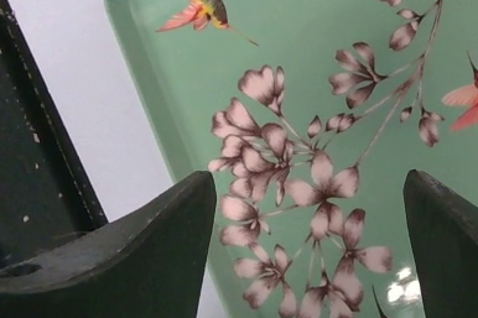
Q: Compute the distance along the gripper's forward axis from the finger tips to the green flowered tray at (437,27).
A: I'd say 0.174m.
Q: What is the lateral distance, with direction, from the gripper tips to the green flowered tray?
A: I'd say 0.085m to the right.
